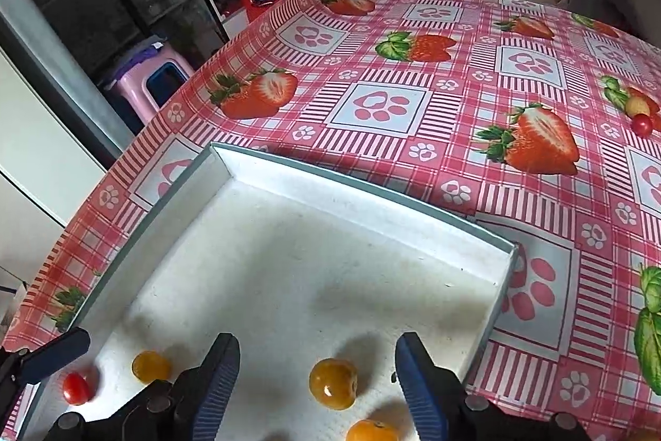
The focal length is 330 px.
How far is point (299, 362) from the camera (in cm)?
15.9
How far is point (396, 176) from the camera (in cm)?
20.4
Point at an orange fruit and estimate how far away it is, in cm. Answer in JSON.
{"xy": [334, 384], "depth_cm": 13.5}
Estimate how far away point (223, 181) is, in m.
0.241
